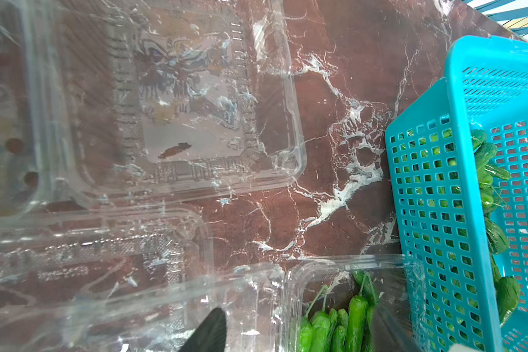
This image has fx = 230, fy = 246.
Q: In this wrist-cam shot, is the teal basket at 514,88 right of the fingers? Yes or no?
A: Yes
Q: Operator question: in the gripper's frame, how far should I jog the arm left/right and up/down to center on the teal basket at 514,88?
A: 9.9in right, 2.3in up
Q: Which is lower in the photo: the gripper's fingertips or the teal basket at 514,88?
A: The gripper's fingertips
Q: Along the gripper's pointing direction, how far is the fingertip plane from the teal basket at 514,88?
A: Approximately 8.8in
